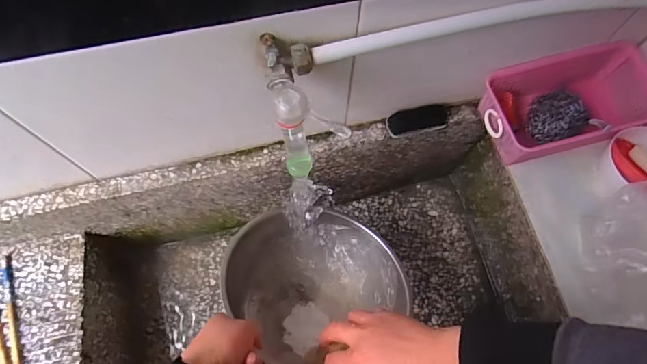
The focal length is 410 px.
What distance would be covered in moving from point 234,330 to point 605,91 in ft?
1.791

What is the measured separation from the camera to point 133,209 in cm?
54.8

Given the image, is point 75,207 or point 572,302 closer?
point 572,302

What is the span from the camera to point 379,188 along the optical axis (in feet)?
2.357

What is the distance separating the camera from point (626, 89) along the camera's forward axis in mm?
515

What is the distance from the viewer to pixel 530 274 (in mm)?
569

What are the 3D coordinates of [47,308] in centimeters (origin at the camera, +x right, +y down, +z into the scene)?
(-35.4, 16.2, 52.2)

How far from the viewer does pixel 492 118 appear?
0.497 meters

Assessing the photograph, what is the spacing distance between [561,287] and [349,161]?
302 mm

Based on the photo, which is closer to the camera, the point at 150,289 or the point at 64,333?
the point at 64,333

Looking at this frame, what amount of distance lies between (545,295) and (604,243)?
148 mm

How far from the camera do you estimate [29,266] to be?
54.8cm

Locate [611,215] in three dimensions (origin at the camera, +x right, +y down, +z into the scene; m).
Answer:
(0.309, 0.036, 0.435)

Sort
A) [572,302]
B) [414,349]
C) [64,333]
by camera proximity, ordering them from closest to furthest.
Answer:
[414,349] < [572,302] < [64,333]

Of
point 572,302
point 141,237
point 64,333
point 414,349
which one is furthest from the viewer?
point 141,237

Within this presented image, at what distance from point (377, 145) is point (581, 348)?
33.3 cm

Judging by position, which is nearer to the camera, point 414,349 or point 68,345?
point 414,349

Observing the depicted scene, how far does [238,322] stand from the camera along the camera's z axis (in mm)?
398

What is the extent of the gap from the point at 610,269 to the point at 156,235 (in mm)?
601

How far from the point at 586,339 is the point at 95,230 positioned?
1.921 feet

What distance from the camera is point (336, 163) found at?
1.889 feet

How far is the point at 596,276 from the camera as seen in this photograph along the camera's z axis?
41.7 centimetres

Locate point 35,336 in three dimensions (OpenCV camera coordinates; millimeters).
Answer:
(-355, 191, 502)
